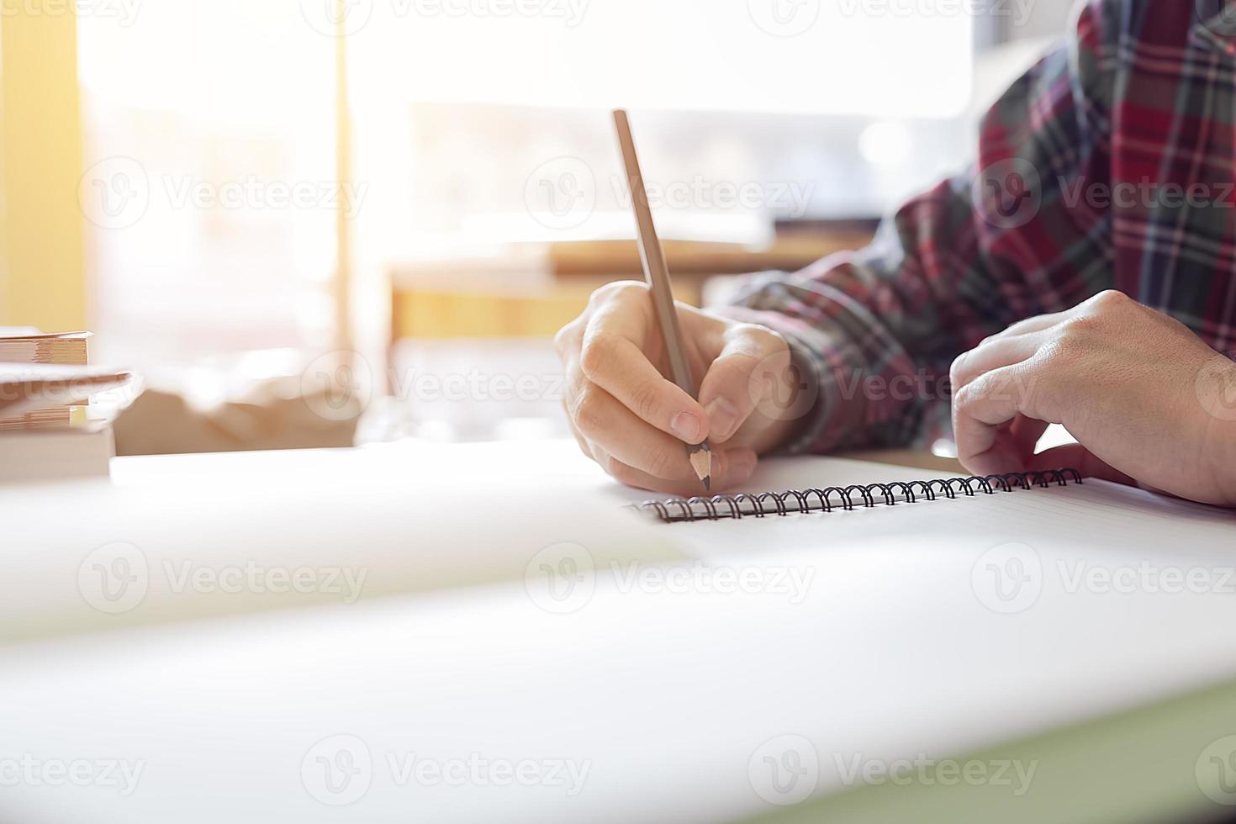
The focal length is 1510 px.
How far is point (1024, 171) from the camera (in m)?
0.913
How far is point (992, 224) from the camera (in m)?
0.919
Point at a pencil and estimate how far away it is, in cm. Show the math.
Pixel: (659, 291)
Opposite edges: (618, 109), (707, 487)
Size in pixels = √((707 - 618)² + (487 - 109)²) = 388 px
True size ≈ 17.9 cm
Depth = focal length · true size / size in pixels = 1510 · 17.9 / 388 = 69.7 cm
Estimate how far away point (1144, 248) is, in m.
0.880
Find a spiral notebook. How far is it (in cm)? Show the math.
Pixel: (851, 494)
Opposite edges: (647, 513), (1080, 476)
Size in pixels = √((1080 - 647)² + (513 - 476)²) = 435 px
True size ≈ 17.1 cm
Depth = focal length · true size / size in pixels = 1510 · 17.1 / 435 = 59.4 cm
